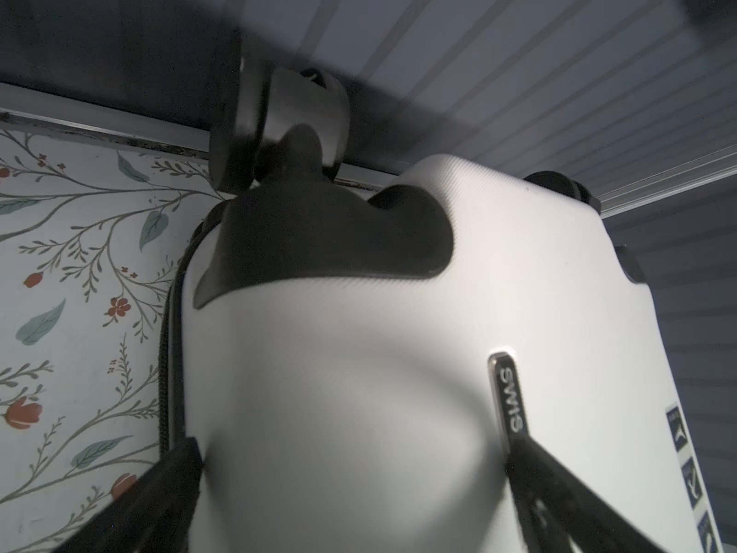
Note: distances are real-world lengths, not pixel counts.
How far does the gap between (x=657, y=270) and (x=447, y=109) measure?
587 mm

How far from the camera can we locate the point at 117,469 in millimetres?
198

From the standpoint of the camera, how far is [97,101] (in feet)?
0.83

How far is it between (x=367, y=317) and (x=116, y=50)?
0.28 metres

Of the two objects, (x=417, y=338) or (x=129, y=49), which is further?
(x=129, y=49)

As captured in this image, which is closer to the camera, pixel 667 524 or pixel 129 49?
pixel 667 524

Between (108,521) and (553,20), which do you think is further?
(553,20)

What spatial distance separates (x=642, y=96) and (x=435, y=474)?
18.60 inches

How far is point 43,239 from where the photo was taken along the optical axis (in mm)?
200

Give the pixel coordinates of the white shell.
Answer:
(342, 358)

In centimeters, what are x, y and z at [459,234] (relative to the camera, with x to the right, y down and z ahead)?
(3.3, -1.4, 11.7)

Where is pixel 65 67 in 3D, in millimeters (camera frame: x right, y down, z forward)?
(-226, -145, 220)

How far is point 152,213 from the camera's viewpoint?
0.24 meters

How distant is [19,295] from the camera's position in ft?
0.62

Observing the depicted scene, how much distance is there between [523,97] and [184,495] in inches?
16.09

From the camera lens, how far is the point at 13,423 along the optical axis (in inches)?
6.89

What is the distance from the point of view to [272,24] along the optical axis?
21.8 centimetres

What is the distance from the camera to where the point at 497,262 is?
0.406 feet
